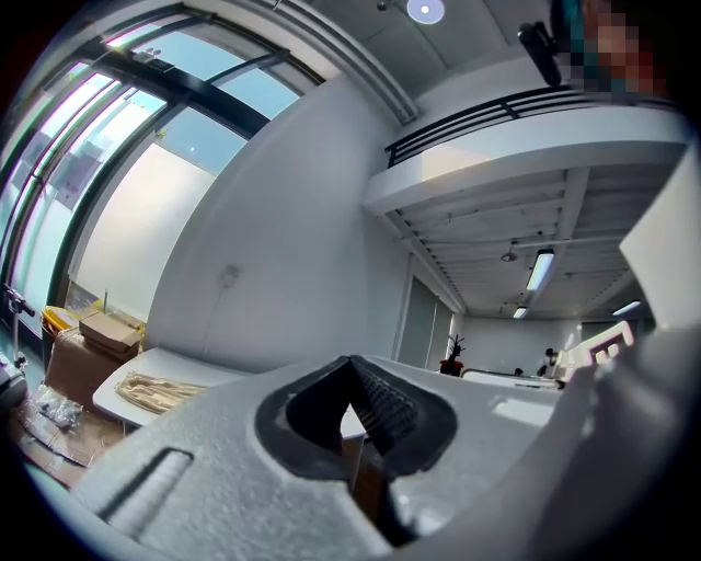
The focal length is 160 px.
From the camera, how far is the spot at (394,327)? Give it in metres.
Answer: Roughly 2.08 meters
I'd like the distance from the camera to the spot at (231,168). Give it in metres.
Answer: Roughly 0.83 meters
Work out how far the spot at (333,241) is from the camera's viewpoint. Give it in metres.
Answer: Roughly 1.42 meters
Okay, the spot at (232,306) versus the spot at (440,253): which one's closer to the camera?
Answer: The spot at (232,306)
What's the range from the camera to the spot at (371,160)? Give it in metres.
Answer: Roughly 1.85 meters
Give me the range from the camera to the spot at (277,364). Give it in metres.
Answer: Roughly 1.02 meters
